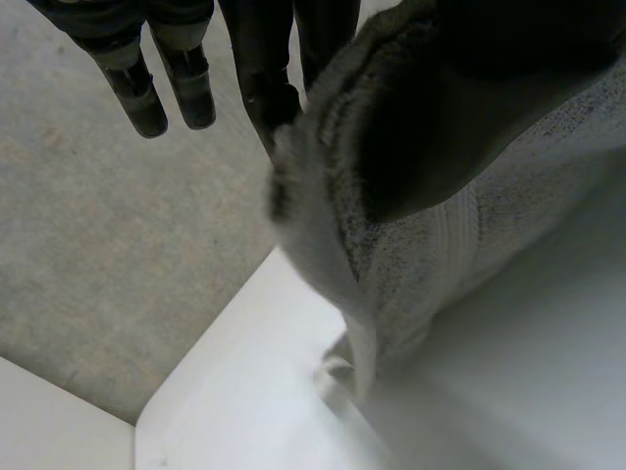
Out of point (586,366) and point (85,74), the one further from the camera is point (85,74).
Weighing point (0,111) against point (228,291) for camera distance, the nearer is point (0,111).
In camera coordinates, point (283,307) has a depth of 591 mm.
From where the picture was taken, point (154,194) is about 692 mm away.
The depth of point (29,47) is 595 mm.
